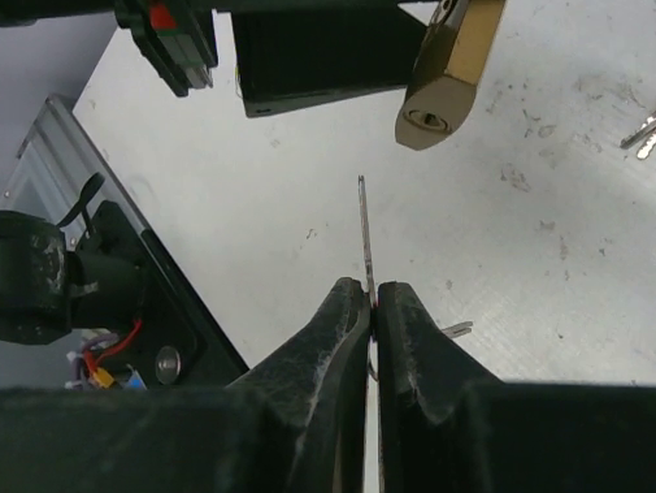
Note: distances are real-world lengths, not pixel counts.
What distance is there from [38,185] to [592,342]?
0.60 metres

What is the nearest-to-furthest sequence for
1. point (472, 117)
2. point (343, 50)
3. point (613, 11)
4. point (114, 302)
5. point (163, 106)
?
point (343, 50), point (613, 11), point (472, 117), point (114, 302), point (163, 106)

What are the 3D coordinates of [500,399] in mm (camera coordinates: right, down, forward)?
(10, 9, 33)

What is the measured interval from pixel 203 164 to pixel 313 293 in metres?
0.17

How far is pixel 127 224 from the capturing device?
1.764ft

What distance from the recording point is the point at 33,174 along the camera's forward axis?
66.8 cm

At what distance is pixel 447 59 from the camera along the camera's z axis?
0.13 m

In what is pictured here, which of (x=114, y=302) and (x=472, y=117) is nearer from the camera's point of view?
(x=472, y=117)

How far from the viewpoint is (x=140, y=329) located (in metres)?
0.50

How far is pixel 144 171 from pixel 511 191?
1.180ft

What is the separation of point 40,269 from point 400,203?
257 millimetres

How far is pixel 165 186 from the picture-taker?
1.721 feet

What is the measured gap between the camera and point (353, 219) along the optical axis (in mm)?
390

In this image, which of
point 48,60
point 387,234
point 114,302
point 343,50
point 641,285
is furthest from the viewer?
point 48,60

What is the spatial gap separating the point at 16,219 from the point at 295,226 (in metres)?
0.20

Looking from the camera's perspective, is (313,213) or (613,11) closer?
(613,11)

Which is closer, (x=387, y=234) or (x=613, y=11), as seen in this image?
(x=613, y=11)

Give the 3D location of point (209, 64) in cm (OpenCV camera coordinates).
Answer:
(-3.3, -5.1, 15.9)

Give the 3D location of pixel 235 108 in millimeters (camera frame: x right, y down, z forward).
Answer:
(-76, -116, 480)

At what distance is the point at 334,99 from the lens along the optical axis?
205 mm

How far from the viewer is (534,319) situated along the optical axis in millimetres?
305

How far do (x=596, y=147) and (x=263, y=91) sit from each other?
0.20 meters

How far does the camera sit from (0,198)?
717mm
